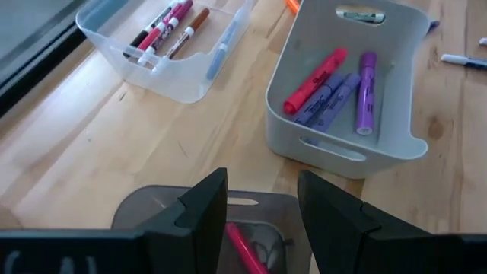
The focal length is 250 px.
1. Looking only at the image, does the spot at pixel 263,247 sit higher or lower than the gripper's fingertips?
lower
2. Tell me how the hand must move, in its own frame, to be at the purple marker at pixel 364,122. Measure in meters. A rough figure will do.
0.12 m to the right, 0.02 m down, 0.17 m forward
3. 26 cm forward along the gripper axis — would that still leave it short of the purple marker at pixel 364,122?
no
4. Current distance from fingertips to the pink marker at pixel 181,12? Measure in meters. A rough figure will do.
0.34 m
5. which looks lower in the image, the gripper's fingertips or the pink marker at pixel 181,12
the gripper's fingertips
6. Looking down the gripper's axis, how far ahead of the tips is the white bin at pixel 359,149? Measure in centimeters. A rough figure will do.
9 cm
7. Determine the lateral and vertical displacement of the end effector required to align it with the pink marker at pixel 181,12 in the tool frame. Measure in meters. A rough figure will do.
0.11 m to the left, 0.11 m up
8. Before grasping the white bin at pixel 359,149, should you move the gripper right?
yes
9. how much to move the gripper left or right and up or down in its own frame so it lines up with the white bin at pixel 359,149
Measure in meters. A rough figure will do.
0.08 m to the right, 0.02 m down
